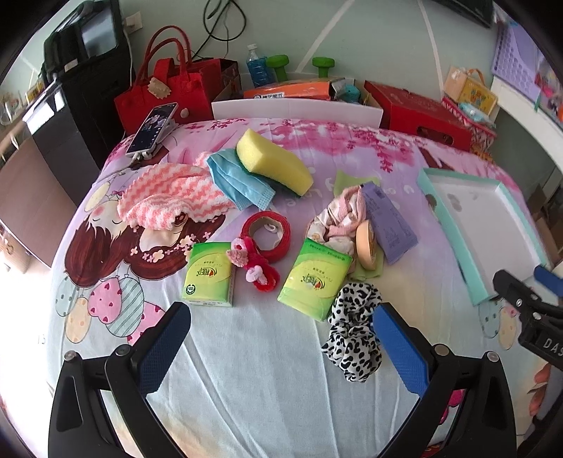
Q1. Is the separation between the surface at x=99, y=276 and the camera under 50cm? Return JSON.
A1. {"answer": true}

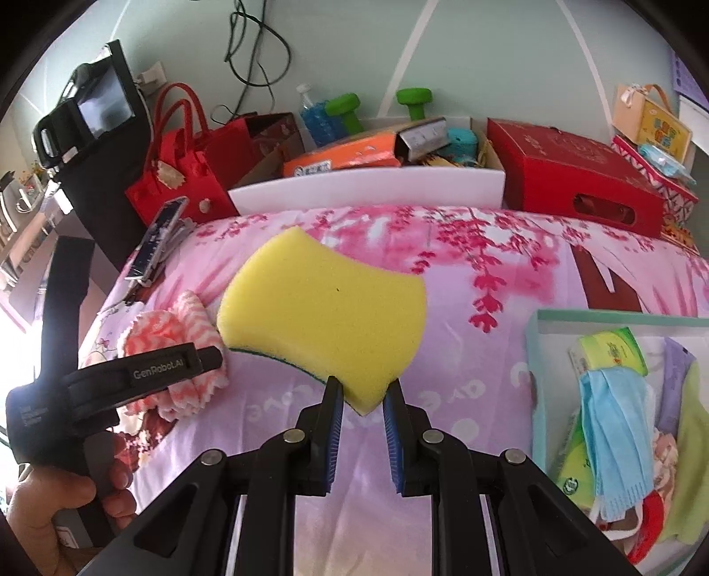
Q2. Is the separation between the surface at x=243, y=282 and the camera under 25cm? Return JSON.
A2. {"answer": true}

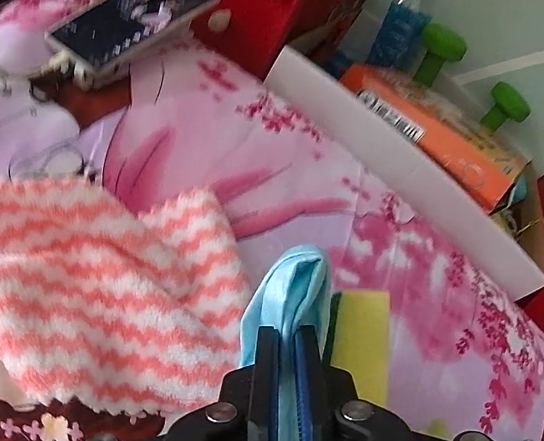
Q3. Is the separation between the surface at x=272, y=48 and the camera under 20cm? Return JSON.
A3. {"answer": false}

